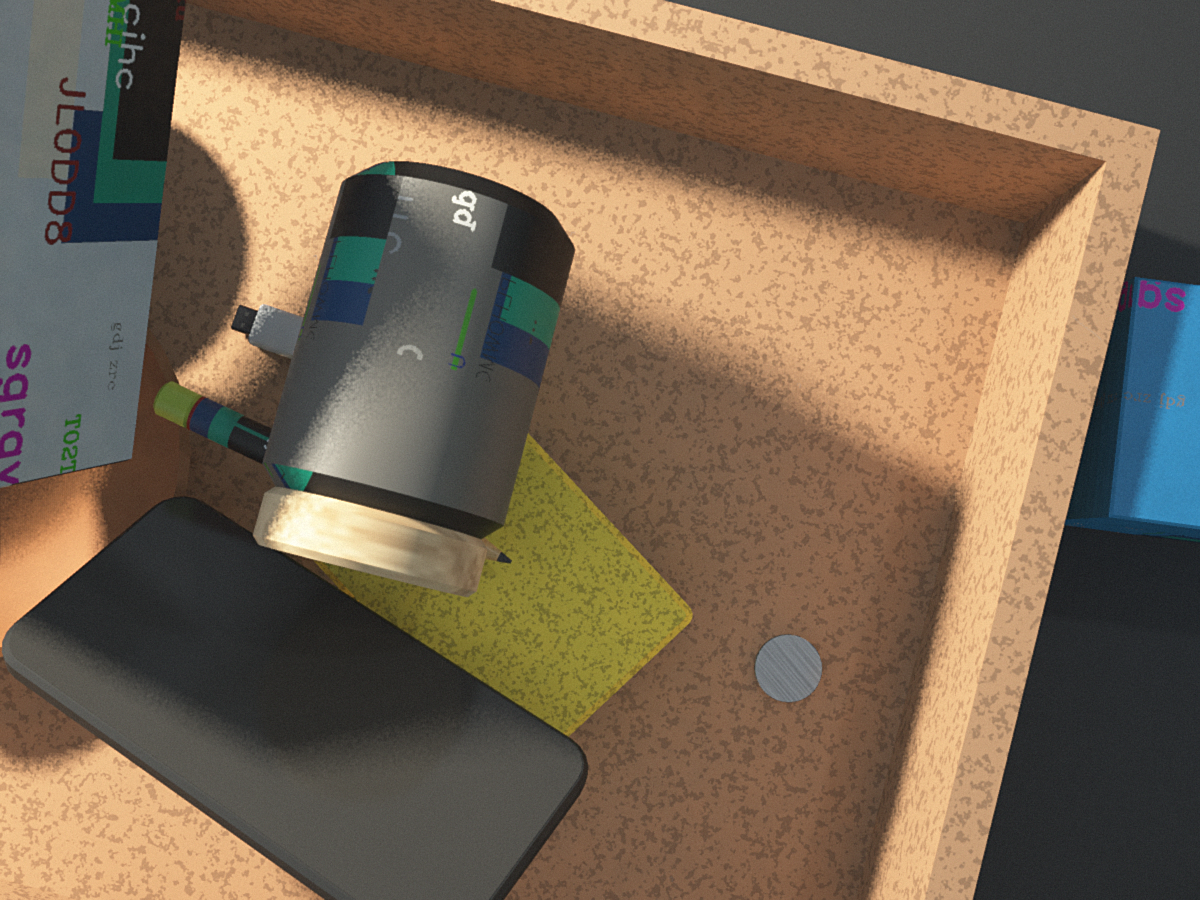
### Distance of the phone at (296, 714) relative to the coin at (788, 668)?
I get 15 centimetres.

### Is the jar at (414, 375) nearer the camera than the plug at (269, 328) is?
yes

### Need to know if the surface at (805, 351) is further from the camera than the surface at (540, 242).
yes

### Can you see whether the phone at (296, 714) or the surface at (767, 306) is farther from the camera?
Looks like the surface at (767, 306).

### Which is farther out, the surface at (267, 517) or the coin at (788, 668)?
The coin at (788, 668) is deeper.

